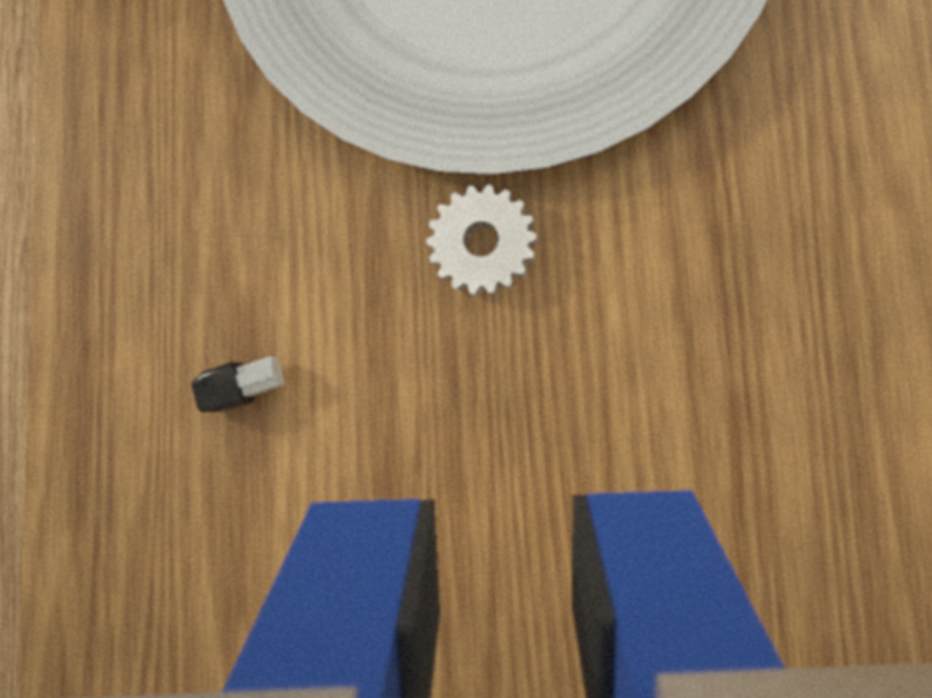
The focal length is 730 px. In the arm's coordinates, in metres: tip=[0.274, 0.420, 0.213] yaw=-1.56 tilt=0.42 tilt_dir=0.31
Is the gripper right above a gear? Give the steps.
Gear: at (471, 220)
Going straight down, the gripper lands at: (567, 453)
Gap right in the image ≈ -0.034 m
Gap up in the image ≈ 0.092 m
Image right, in the arm's axes = (cos(yaw), sin(yaw)) = (cos(-1.56), sin(-1.56)) = (0.011, -1.000)
Image up, in the arm's axes = (-sin(yaw), cos(yaw)) = (1.000, 0.011)
Move = gap right × image right + gap up × image up = -0.034 × (0.011, -1.000) + 0.092 × (1.000, 0.011) = (0.092, 0.035) m
New position = tip + move = (0.274, 0.420) + (0.092, 0.035) = (0.366, 0.455) m
Distance to move = √(0.092² + 0.035²) = 0.098 m
Lined up (within 0.02 m)? 0.098 ≥ 0.02, so no
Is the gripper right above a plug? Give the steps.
Plug: at (236, 383)
Going straight down, the gripper lands at: (567, 453)
Gap right in the image ≈ -0.128 m
Gap up in the image ≈ 0.030 m
Image right, in the arm's axes = (cos(yaw), sin(yaw)) = (cos(-1.56), sin(-1.56)) = (0.011, -1.000)
Image up, in the arm's axes = (-sin(yaw), cos(yaw)) = (1.000, 0.011)
Move = gap right × image right + gap up × image up = -0.128 × (0.011, -1.000) + 0.030 × (1.000, 0.011) = (0.029, 0.128) m
New position = tip + move = (0.274, 0.420) + (0.029, 0.128) = (0.303, 0.548) m
Distance to move = √(0.029² + 0.128²) = 0.131 m
Lined up (within 0.02 m)? 0.131 ≥ 0.02, so no
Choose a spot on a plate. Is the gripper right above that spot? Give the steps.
Plate: at (493, 14)
Going straight down, the gripper lands at: (567, 453)
Gap right in the image ≈ -0.024 m
Gap up in the image ≈ 0.181 m
Image right, in the arm's axes = (cos(yaw), sin(yaw)) = (cos(-1.56), sin(-1.56)) = (0.011, -1.000)
Image up, in the arm's axes = (-sin(yaw), cos(yaw)) = (1.000, 0.011)
Move = gap right × image right + gap up × image up = -0.024 × (0.011, -1.000) + 0.181 × (1.000, 0.011) = (0.181, 0.026) m
New position = tip + move = (0.274, 0.420) + (0.181, 0.026) = (0.455, 0.446) m
Distance to move = √(0.181² + 0.026²) = 0.183 m
Lined up (within 0.02 m)? 0.183 ≥ 0.02, so no
